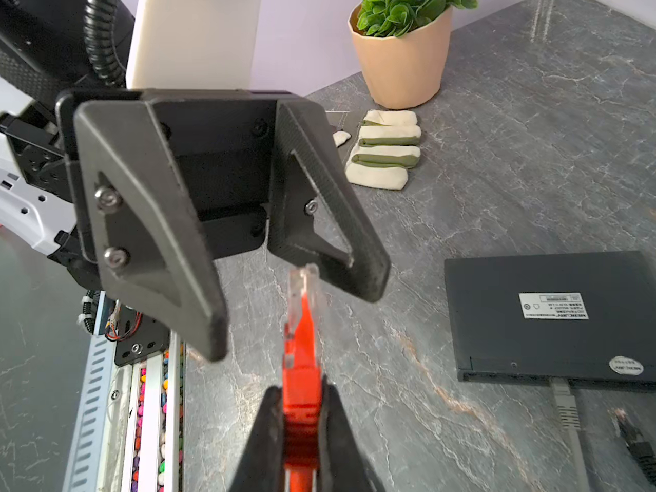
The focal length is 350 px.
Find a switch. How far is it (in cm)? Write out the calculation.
Position in the image: (566, 318)
Opposite edges: (573, 253), (573, 383)
Apparent size = 383 - 253 = 130 px
True size ≈ 10.5 cm
Distance from the camera = focal length · true size / apparent size = 350 · 10.5 / 130 = 28.3 cm
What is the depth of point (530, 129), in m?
0.438
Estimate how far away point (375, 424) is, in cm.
31.0
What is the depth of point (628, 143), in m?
0.386
